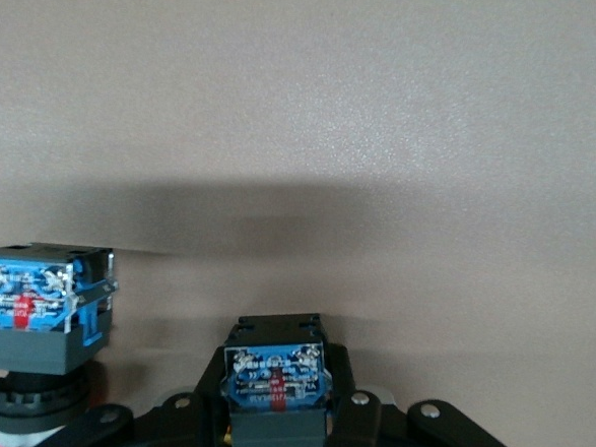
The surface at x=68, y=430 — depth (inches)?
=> It's about 4.1 in away.
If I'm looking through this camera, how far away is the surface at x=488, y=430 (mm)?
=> I'd estimate 161 mm.
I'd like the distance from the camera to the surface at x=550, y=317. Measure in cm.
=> Its depth is about 15.4 cm.
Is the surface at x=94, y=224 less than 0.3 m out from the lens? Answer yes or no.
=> yes
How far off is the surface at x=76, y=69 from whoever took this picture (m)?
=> It's roughly 0.149 m from the lens.
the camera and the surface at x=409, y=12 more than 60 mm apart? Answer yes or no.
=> yes
